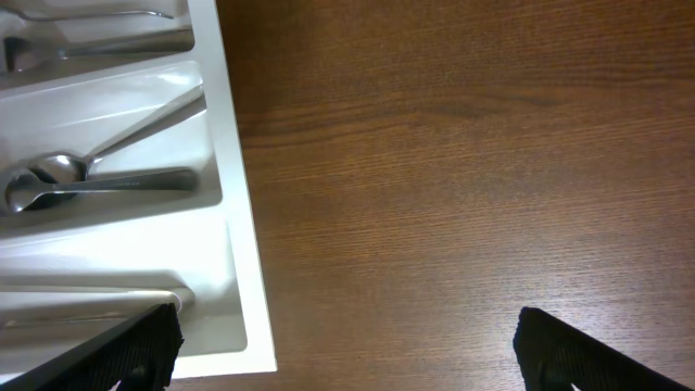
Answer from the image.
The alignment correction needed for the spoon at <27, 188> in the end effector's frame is 10.7 inches to the left and 1.9 inches down.
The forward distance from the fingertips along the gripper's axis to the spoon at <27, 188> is 7.8 inches.
